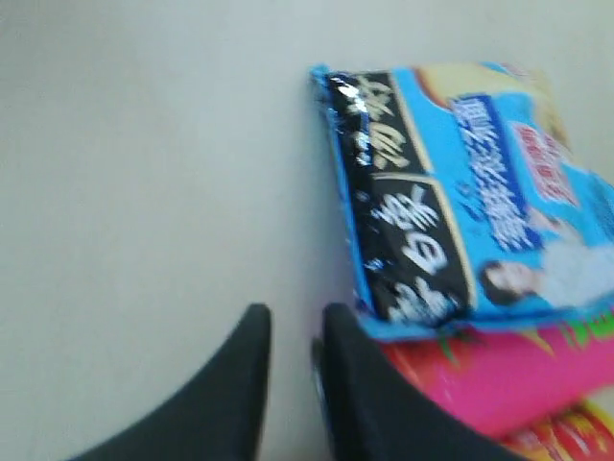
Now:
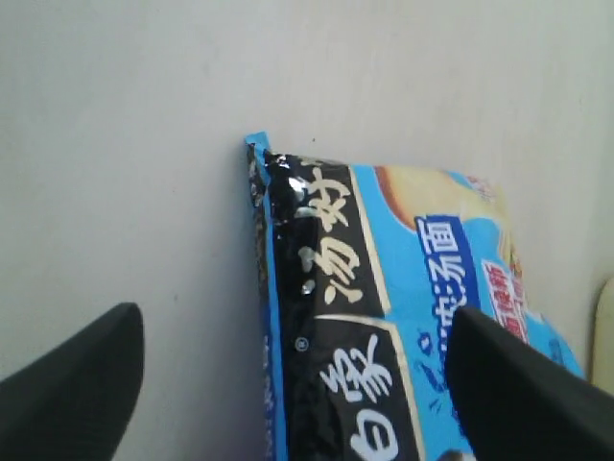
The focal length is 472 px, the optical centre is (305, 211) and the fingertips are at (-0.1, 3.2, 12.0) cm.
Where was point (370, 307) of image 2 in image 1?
[415, 168]
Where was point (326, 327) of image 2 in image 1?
[380, 184]
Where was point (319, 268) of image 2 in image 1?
[371, 146]
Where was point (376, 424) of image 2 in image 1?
[426, 243]
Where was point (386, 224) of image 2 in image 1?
[423, 108]
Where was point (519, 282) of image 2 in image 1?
[556, 141]
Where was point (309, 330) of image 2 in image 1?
[366, 187]
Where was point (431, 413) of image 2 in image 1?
[472, 236]
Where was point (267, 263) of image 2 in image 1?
[332, 150]
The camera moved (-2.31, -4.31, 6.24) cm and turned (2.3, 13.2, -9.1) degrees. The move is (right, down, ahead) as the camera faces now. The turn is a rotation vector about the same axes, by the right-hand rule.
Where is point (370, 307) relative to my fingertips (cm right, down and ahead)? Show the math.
Same point in image 1: (415, 168)
Lens distortion: small
Without the rotation = (415, 168) rotated by (-2.3, -13.2, 9.1) degrees = (308, 197)
Shift in y = 197 - 307 = -110 px
Pixels from centre = 197 - 211 = -14 px
Depth = (focal length * move down - pixels from centre * move ahead) / shift = (472 * (-4.31) - (-14) * 6.24) / (-110) = (-2034.32 - (-87.36)) / (-110) = -1946.96 / (-110) = 17.7 cm
Right of the camera = (x - centre x) * depth / focal length = (370 - 305) * 17.7 / 472 = 2.4 cm
Down from the camera = (y - centre y) * depth / focal length = (307 - 211) * 17.7 / 472 = 3.6 cm
From the fingertips = (right, down, depth) - fingertips = (2.4, 3.6, 17.7) - (-0.1, 3.2, 12.0) = (2.5, 0.4, 5.7) cm
Would closing now pinch that exact spot? no
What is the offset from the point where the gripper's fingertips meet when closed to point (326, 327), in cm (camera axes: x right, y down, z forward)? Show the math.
Same point in image 1: (380, 184)
Lens distortion: small
Without the rotation = (380, 184) rotated by (-2.3, -13.2, 9.1) degrees = (273, 207)
Shift in y = 207 - 327 = -120 px
Pixels from centre = 207 - 211 = -4 px
Depth = (focal length * move down - pixels from centre * move ahead) / shift = (472 * (-4.31) - (-4) * 6.24) / (-120) = (-2034.32 - (-24.96)) / (-120) = -2009.36 / (-120) = 16.7 cm
Right of the camera = (x - centre x) * depth / focal length = (326 - 305) * 16.7 / 472 = 0.7 cm
Down from the camera = (y - centre y) * depth / focal length = (327 - 211) * 16.7 / 472 = 4.1 cm
From the fingertips = (right, down, depth) - fingertips = (0.7, 4.1, 16.7) - (-0.1, 3.2, 12.0) = (0.8, 0.9, 4.7) cm
Would closing now pinch that exact spot? no
